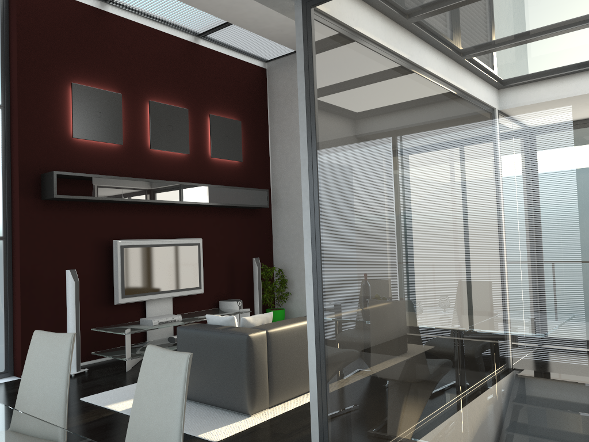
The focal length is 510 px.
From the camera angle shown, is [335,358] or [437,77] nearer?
[437,77]

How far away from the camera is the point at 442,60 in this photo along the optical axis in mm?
2288

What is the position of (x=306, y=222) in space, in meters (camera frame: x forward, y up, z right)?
(2.76, -0.01, 0.07)

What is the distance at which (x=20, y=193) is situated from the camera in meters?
5.72

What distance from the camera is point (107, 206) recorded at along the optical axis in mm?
6532

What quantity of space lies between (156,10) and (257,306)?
14.8 ft

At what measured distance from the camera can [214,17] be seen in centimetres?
729

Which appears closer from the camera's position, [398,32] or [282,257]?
[398,32]

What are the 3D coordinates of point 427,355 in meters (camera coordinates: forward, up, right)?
(2.32, -0.61, 0.60)

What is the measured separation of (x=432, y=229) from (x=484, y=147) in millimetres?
419

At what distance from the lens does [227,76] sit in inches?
328

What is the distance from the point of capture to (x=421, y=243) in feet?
7.68

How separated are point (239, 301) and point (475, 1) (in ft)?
20.3

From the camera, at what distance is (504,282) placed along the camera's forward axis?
83.0 inches

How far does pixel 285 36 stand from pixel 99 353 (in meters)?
5.16

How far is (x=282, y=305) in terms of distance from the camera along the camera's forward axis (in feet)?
27.8

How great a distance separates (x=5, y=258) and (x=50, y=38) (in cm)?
264

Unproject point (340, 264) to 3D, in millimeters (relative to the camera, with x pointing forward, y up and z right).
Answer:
(2621, -223, 235)

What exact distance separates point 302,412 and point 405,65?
2885 mm

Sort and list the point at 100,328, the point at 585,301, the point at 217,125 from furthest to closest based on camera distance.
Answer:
the point at 217,125
the point at 100,328
the point at 585,301

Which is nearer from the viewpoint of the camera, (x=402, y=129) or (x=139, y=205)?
(x=402, y=129)

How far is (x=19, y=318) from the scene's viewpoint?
5661 mm

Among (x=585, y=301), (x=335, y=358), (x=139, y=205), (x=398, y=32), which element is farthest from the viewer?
(x=139, y=205)
